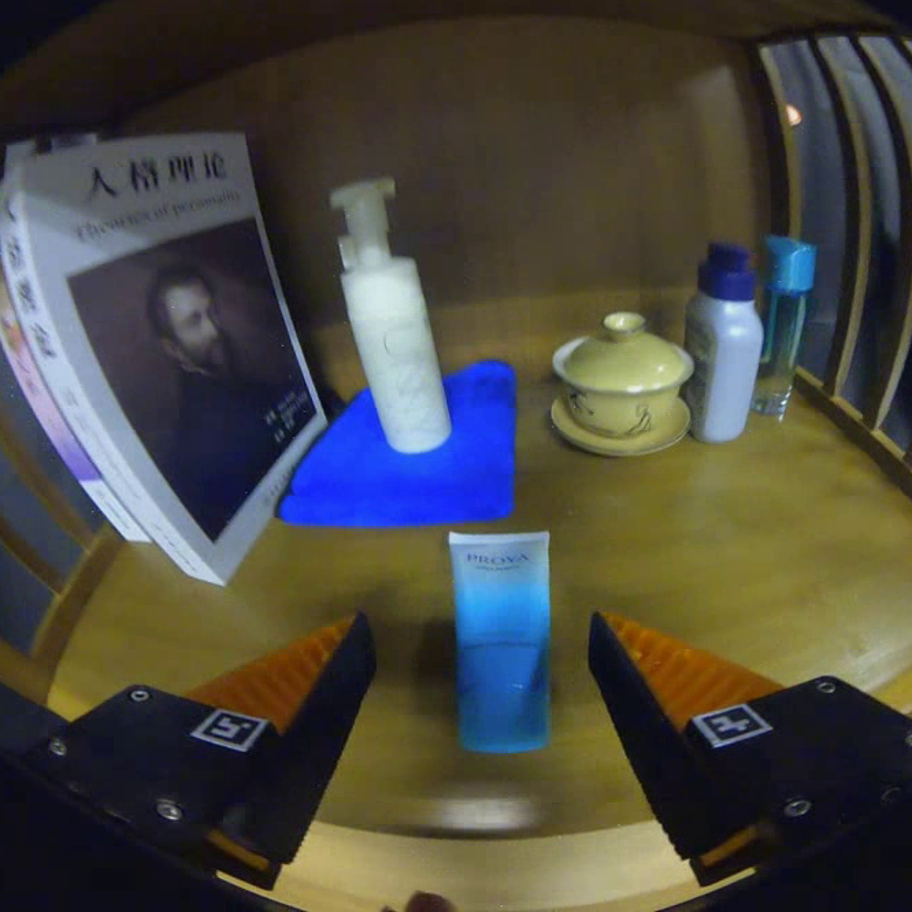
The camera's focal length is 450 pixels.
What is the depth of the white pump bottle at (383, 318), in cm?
23.4
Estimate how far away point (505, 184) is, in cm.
26.2
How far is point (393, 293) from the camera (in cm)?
21.1
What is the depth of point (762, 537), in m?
0.189
